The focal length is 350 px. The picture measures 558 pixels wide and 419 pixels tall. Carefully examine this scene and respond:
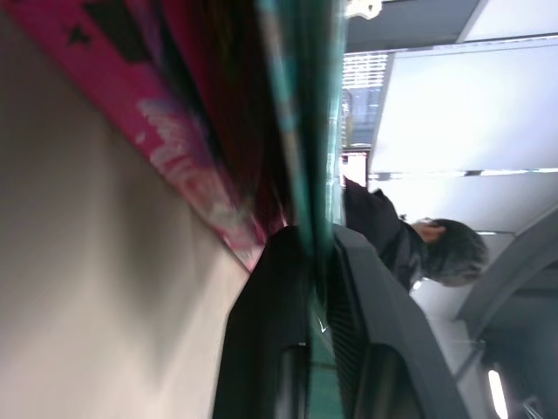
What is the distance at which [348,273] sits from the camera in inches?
2.75

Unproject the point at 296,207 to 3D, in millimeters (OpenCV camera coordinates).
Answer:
(4, -1, 75)

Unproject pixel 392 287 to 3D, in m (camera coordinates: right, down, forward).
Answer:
(0.023, 0.015, 0.069)

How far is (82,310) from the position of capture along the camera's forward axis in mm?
81

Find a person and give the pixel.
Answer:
(437, 253)

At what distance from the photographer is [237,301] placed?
0.07 meters

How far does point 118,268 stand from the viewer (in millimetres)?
89

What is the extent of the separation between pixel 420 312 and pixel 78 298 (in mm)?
76

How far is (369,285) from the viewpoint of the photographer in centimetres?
6.7

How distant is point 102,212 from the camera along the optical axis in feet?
0.28

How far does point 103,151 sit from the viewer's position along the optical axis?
3.31 inches

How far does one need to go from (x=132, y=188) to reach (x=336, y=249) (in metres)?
0.06

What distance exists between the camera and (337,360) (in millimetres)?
76
